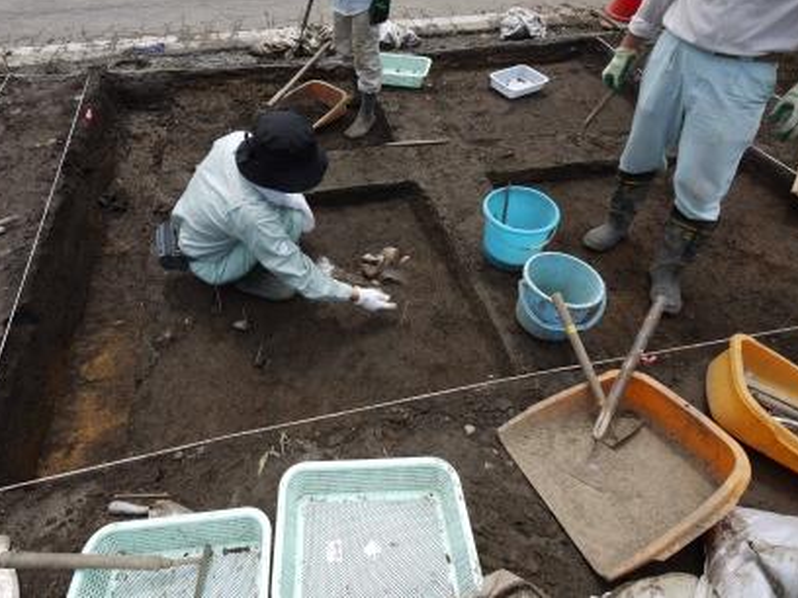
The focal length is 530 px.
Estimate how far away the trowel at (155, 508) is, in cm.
210.2
